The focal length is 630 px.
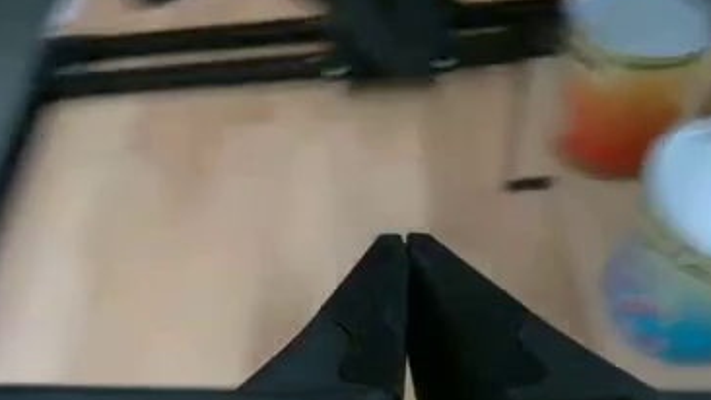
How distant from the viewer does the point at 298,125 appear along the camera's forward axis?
23.20 inches

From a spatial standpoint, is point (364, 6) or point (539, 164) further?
point (539, 164)

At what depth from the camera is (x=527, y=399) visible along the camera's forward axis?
58 millimetres

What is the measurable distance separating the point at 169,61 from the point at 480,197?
351 millimetres

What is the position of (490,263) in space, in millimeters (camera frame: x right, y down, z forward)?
(104, 48, 495)

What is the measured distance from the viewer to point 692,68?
292 millimetres

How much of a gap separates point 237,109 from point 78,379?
27.5 cm

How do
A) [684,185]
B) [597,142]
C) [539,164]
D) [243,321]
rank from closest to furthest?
[684,185] < [597,142] < [243,321] < [539,164]

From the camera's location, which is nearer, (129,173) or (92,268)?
(92,268)

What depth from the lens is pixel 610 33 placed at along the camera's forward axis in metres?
0.290

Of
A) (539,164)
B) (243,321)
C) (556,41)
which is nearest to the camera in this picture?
(243,321)

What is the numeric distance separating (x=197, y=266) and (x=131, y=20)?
0.322m

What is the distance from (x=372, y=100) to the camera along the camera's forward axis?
598 millimetres

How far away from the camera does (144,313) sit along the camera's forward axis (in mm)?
502

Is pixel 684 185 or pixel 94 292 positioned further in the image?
pixel 94 292

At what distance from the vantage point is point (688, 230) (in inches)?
9.19

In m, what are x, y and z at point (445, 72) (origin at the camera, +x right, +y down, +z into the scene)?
(0.087, -0.125, 0.606)

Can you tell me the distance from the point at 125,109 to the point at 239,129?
5.03 inches

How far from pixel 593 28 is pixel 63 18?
614 mm

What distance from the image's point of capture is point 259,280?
0.507m

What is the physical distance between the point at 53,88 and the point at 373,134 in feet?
1.123

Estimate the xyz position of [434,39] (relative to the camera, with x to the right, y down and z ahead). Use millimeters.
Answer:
(32, -66, 255)

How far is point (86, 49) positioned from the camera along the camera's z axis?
25.83 inches
